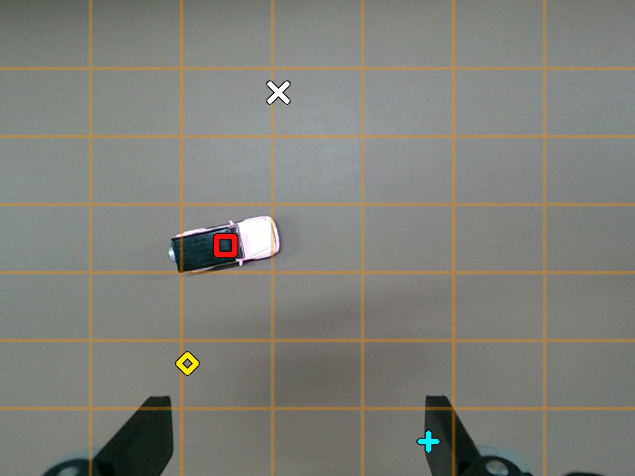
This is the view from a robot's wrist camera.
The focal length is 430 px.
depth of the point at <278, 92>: 54 centimeters
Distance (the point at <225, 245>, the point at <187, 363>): 18 centimeters
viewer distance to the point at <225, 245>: 52 centimeters
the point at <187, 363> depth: 57 centimeters
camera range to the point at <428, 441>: 14 centimeters
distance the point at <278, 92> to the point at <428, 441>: 48 centimeters
